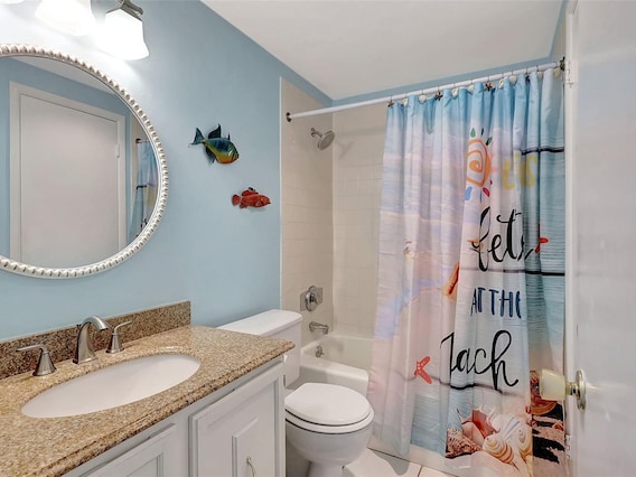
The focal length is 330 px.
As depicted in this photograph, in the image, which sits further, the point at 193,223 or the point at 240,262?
the point at 240,262

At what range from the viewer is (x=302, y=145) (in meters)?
2.43

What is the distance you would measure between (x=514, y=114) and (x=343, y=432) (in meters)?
1.76

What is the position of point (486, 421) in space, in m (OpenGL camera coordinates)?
(0.87, -0.95, -1.66)

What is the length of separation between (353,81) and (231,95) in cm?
105

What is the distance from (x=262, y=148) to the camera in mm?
2020

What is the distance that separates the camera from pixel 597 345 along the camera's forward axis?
0.59m

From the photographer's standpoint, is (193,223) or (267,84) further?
(267,84)

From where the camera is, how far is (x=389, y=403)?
6.17 feet

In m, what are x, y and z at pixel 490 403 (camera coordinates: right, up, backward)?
(0.89, -0.85, -1.65)

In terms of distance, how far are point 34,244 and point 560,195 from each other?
7.11 ft

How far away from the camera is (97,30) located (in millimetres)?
1233

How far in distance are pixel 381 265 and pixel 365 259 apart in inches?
31.4

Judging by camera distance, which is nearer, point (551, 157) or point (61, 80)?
point (61, 80)

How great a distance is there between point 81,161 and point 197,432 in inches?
38.9

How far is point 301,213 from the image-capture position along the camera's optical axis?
2.42 metres

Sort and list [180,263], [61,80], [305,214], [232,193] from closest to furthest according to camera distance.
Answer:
[61,80]
[180,263]
[232,193]
[305,214]

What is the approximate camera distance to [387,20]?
1705 millimetres

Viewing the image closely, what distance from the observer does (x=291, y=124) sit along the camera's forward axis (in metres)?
2.28

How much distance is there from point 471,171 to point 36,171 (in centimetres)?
182

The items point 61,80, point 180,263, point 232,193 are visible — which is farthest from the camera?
point 232,193

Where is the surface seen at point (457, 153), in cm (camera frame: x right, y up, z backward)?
(78, 47, -179)

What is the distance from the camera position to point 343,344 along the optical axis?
8.91ft
